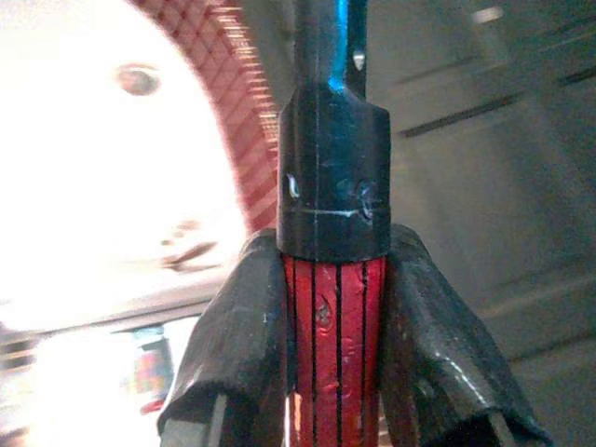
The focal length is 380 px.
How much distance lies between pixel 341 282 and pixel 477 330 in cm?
2.4

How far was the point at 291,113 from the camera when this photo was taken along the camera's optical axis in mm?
69

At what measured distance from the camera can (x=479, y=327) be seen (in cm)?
6.1

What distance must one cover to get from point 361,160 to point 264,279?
1.09 inches

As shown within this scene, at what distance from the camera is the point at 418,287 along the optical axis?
0.066 meters

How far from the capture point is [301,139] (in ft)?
0.222

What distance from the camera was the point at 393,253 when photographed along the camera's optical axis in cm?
7.5

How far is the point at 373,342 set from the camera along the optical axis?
0.242 ft

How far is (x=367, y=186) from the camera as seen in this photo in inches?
2.69

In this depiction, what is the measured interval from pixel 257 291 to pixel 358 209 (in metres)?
0.023

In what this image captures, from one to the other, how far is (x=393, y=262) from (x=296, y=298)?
0.020m

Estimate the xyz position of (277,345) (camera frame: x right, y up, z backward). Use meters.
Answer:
(-0.004, -0.020, -0.061)

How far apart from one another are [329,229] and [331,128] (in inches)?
0.70

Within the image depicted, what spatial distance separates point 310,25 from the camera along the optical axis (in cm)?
6.8

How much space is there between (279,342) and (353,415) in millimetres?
28

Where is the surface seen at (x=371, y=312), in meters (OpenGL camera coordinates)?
(0.014, -0.017, -0.072)

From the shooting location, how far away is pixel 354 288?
0.231 feet

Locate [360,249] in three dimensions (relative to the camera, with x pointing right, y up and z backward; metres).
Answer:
(0.011, -0.005, -0.069)
